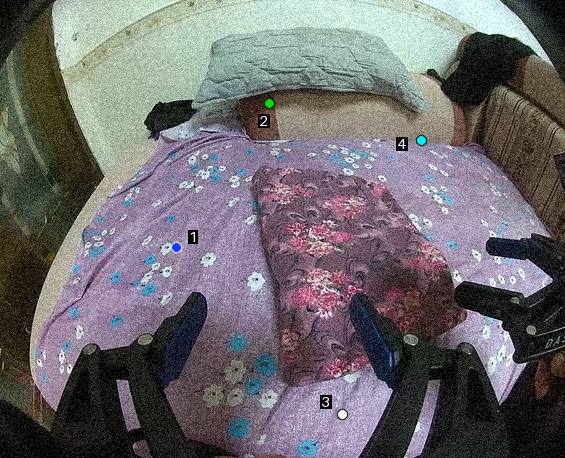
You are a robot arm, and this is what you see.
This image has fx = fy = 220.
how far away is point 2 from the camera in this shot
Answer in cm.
Approximately 52.6 centimetres.
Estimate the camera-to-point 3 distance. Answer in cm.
Close to 16.2 centimetres.
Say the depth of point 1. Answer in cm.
It's about 33.2 centimetres away.
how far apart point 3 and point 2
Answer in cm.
66.9 centimetres or so.
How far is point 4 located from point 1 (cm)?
roughly 75.4 centimetres
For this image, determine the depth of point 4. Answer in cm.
Roughly 55.4 centimetres.
